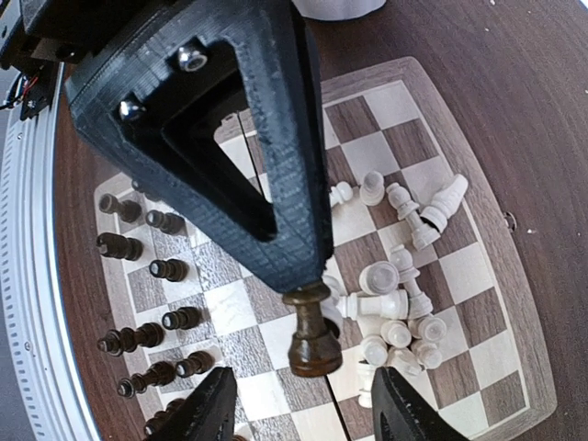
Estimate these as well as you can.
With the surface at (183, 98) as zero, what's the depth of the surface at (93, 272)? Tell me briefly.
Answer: That's about 6.5 in.
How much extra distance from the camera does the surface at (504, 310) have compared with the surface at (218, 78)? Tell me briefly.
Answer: 3.4 in, approximately.
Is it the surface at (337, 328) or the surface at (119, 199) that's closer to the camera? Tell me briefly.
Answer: The surface at (337, 328).
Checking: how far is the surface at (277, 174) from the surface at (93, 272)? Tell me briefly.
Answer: That's roughly 10.1 in.
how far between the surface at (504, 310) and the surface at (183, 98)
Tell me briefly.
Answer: Roughly 8.0 in.
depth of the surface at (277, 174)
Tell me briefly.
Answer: The surface at (277, 174) sits about 2.8 in away.
